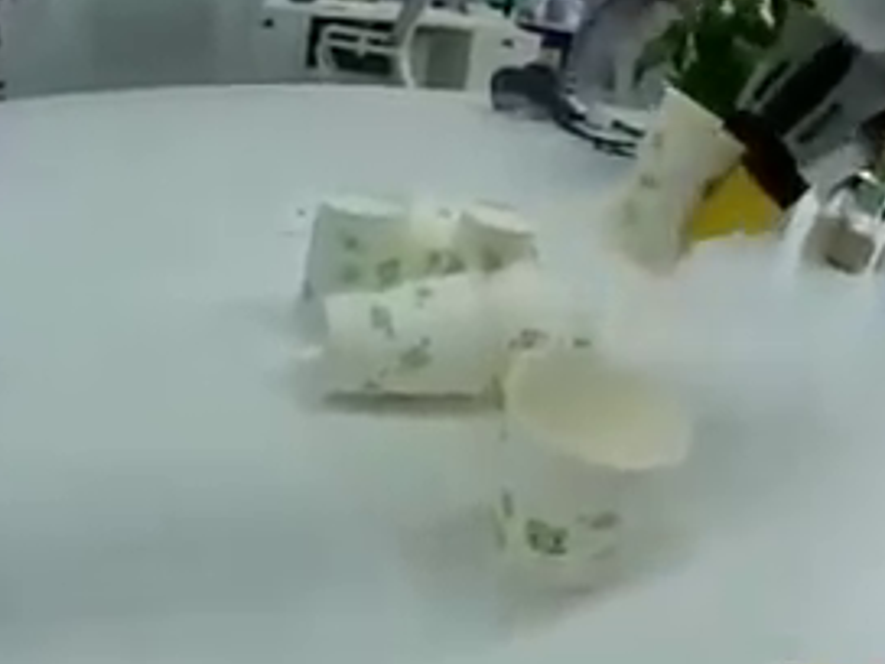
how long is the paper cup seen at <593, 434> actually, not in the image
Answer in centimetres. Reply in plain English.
About 10.1 centimeters.
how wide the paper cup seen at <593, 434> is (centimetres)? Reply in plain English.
6.2 centimeters wide.
